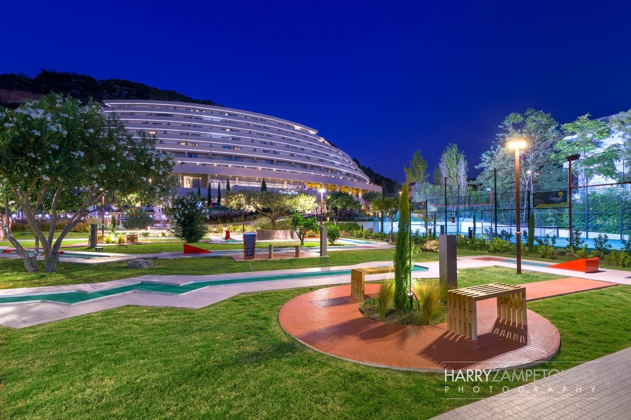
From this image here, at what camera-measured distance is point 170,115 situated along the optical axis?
72.9 meters

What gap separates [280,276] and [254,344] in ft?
18.2

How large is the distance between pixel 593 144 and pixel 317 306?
112ft

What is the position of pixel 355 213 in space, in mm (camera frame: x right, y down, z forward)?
(7016, 688, 53156)

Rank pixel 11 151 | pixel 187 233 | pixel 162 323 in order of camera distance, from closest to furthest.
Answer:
pixel 162 323
pixel 11 151
pixel 187 233

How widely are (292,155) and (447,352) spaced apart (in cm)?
7164

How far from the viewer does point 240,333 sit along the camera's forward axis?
491 centimetres

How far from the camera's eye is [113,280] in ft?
30.3

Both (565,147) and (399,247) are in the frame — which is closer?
(399,247)

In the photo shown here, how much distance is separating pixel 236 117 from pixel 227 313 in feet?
259

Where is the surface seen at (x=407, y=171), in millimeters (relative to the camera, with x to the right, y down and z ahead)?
(16427, -6919, 54562)

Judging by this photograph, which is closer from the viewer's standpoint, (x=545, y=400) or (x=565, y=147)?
(x=545, y=400)

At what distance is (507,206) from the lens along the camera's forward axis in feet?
106

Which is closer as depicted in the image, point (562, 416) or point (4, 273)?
point (562, 416)

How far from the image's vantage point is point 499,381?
11.5ft

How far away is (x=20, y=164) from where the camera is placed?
332 inches

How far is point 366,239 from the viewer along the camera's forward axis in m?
26.3

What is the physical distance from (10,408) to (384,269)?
20.8ft

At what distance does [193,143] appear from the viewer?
2616 inches

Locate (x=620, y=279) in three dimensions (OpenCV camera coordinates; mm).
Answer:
(9351, 2118, 9336)

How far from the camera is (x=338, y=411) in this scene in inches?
116

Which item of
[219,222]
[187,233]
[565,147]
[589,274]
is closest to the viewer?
[589,274]

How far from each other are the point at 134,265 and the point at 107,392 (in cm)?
928
